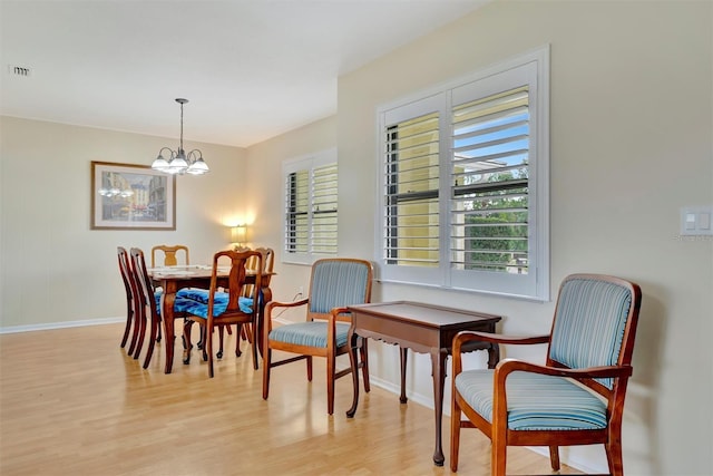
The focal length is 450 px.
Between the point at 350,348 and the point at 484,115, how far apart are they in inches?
63.6

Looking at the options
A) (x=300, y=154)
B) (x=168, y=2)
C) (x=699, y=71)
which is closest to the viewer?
(x=699, y=71)

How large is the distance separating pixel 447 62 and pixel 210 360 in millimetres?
2763

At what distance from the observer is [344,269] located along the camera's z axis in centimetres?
332

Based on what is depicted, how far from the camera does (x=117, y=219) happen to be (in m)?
5.66

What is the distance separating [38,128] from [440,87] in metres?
4.78

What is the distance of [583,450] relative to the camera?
2.12 m

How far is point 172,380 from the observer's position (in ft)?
11.1

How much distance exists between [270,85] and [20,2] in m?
1.83

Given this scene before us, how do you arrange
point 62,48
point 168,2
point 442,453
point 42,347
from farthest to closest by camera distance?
point 42,347, point 62,48, point 168,2, point 442,453

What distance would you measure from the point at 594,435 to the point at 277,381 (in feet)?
7.53

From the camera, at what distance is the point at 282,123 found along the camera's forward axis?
5.33m

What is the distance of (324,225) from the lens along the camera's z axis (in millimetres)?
5090

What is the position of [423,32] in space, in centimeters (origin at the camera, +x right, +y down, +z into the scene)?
(45, -136, 297)

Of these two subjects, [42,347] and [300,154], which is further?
[300,154]

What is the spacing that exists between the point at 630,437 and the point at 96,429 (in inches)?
107

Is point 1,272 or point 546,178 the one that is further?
point 1,272

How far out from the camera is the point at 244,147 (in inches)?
263

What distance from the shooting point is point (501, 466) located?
1.60 meters

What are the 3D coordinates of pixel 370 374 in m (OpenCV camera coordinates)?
(0.11, 1.04, 3.43)

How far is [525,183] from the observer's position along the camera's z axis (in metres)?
2.39

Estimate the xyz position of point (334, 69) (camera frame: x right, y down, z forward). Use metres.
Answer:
(-0.18, -1.37, 3.64)

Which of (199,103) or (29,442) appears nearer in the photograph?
(29,442)
